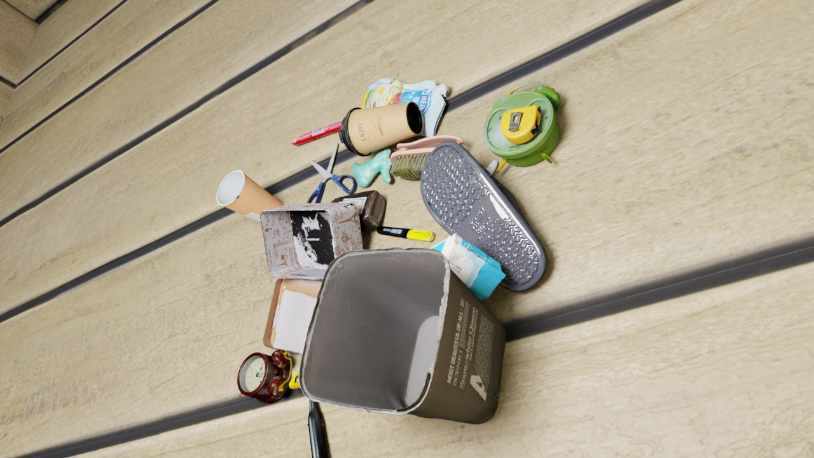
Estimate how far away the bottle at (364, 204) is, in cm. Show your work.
Edge pixels: (331, 203), (386, 203)
Real size across the view ≈ 10.3 cm
Size in the image = 386 - 331 = 55 px
Focal length ≈ 580 px
Depth = focal length · real size / size in the image = 580 · 10.3 / 55 = 108.6 cm
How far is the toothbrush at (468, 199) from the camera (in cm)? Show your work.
Edge pixels: (471, 159), (471, 243)
Real size across the view ≈ 13.7 cm
Size in the image = 243 - 159 = 84 px
Depth = focal length · real size / size in the image = 580 · 13.7 / 84 = 94.6 cm
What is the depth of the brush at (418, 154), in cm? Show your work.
Edge pixels: (390, 159), (463, 141)
Real size across the view ≈ 13.1 cm
Size in the image = √((463 - 390)² + (159 - 141)²) = 75 px
Depth = focal length · real size / size in the image = 580 · 13.1 / 75 = 101.3 cm
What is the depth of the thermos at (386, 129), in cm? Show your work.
Edge pixels: (338, 134), (423, 125)
Real size across the view ≈ 15.6 cm
Size in the image = √((423 - 338)² + (134 - 125)²) = 85 px
Depth = focal length · real size / size in the image = 580 · 15.6 / 85 = 106.4 cm
